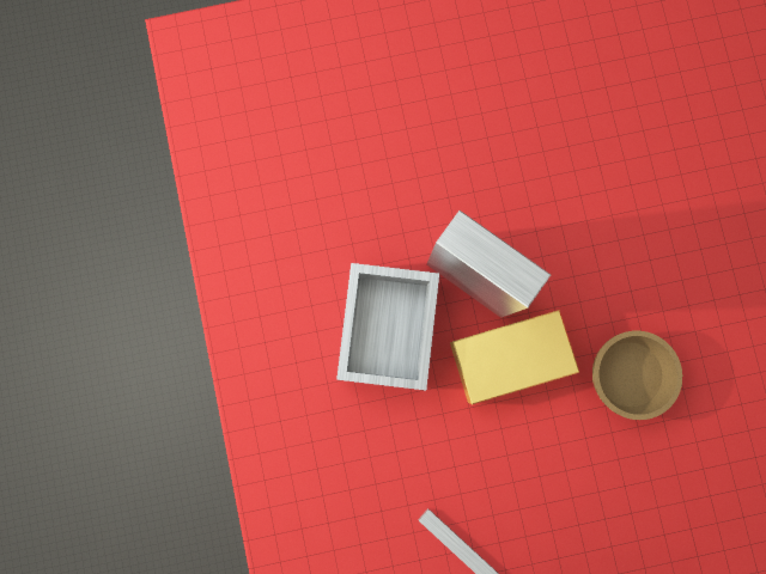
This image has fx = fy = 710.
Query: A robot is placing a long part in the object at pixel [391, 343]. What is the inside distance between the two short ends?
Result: 3 inches
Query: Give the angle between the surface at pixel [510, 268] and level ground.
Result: 0 deg
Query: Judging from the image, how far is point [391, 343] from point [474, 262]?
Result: 5 inches
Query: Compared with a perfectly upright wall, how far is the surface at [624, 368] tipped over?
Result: 90 deg
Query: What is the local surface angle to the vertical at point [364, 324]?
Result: 90 deg
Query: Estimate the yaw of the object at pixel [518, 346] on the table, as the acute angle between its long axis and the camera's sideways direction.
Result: 16 deg
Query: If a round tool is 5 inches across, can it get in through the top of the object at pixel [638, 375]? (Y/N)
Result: N
